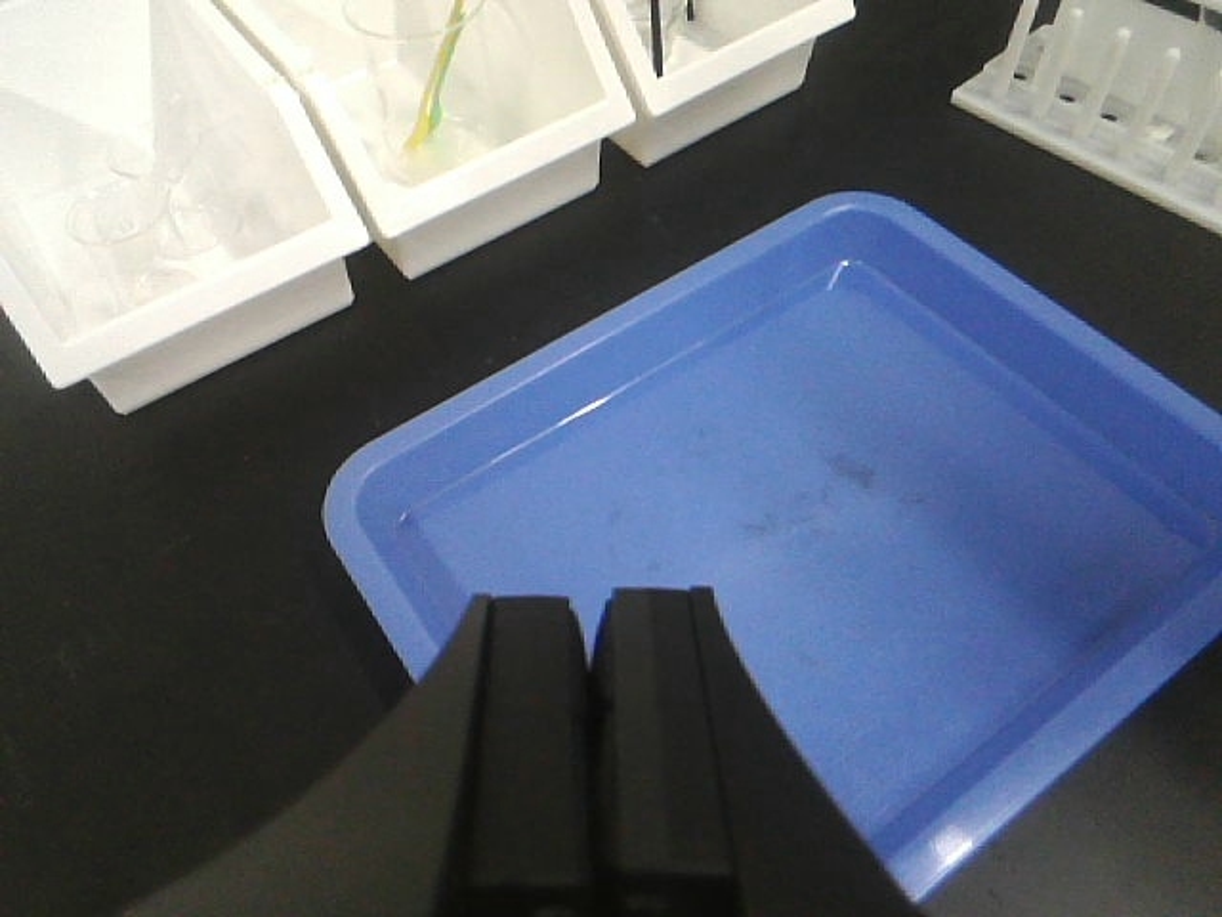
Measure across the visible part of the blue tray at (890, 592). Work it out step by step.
Physical span: about 26.5 cm
Opposite edges: (535, 356), (1103, 734)
Span in the image = sqrt((1103 - 535)^2 + (734 - 356)^2) = 682 px
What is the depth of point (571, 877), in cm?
7.0
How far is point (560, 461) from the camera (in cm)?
43.6
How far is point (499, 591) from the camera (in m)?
0.399
